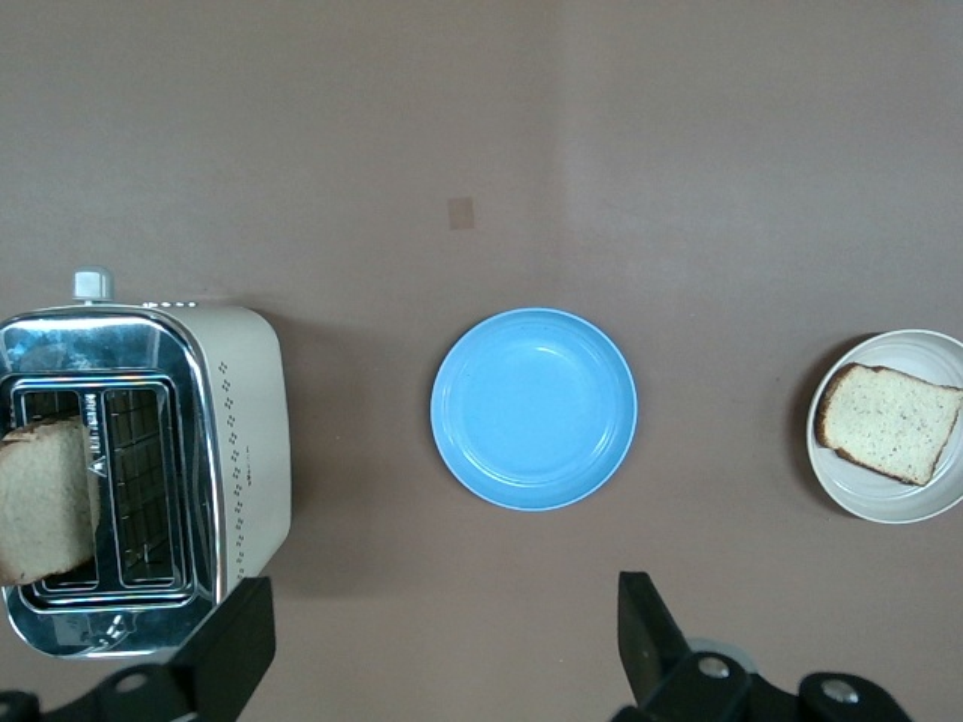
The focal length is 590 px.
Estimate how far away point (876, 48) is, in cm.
55.3
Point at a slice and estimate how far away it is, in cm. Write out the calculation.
Position in the image: (884, 420)
Endpoints: (867, 467), (902, 374)
Apparent size = sqrt((902 - 867)**2 + (467 - 374)**2) = 99 px
Actual size ~ 9.9 cm
Distance from the camera = focal length * actual size / apparent size = 590 * 9.9 / 99 = 59.0 cm
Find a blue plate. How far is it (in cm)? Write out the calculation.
Position in the image: (533, 397)
Endpoints: (462, 481), (605, 337)
Apparent size = sqrt((605 - 462)**2 + (481 - 337)**2) = 203 px
Actual size ~ 19.7 cm
Distance from the camera = focal length * actual size / apparent size = 590 * 19.7 / 203 = 57.3 cm
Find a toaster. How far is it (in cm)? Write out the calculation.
Position in the image: (172, 384)
Endpoints: (142, 306), (149, 652)
Apparent size = sqrt((149 - 142)**2 + (652 - 306)**2) = 346 px
Actual size ~ 24.4 cm
Distance from the camera = focal length * actual size / apparent size = 590 * 24.4 / 346 = 41.6 cm
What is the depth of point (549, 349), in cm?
56.8
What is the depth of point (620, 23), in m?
0.542
